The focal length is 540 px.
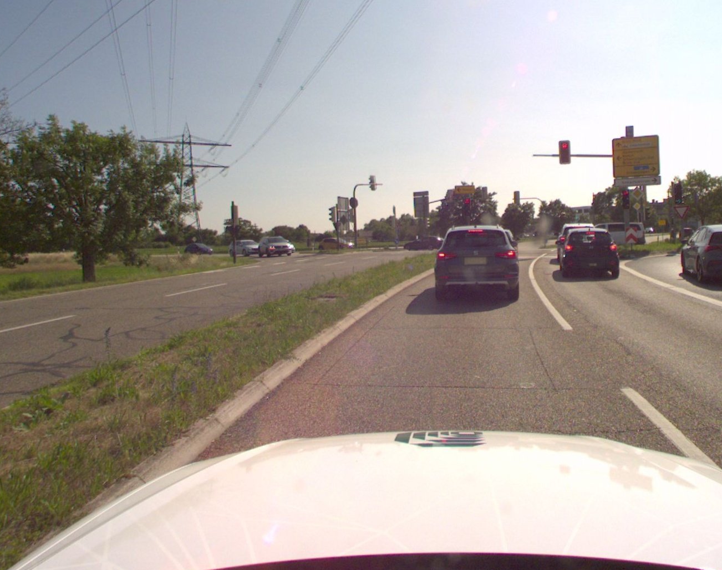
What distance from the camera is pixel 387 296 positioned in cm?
1231

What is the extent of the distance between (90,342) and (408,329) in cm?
449

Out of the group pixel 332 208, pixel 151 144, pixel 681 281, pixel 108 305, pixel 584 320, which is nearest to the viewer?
pixel 584 320

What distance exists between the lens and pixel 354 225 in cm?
4346

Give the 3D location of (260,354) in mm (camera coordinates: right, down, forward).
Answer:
(-1069, 744, 6344)

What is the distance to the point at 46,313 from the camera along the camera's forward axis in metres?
11.6

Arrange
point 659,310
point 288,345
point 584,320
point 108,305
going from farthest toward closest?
point 108,305 → point 659,310 → point 584,320 → point 288,345

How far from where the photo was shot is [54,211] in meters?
18.7

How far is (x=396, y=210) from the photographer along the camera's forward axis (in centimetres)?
5268

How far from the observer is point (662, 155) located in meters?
27.2

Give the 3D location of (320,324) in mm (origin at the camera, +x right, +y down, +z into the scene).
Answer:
(-530, 547, 8090)

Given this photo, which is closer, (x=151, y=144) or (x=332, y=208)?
(x=151, y=144)

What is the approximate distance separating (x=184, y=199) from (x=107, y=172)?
13.3 ft

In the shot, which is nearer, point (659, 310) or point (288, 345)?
point (288, 345)

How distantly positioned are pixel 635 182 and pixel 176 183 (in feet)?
76.7

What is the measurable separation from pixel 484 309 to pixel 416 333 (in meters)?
2.78

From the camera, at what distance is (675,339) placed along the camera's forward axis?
22.2 feet

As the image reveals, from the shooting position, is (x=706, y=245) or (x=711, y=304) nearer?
(x=711, y=304)

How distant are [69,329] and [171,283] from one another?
8.20 metres

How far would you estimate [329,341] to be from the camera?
25.1 ft

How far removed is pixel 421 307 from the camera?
10.6 meters

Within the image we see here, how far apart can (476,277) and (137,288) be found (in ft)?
33.6

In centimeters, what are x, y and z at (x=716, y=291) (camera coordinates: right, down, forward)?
(817, 18, 1140)
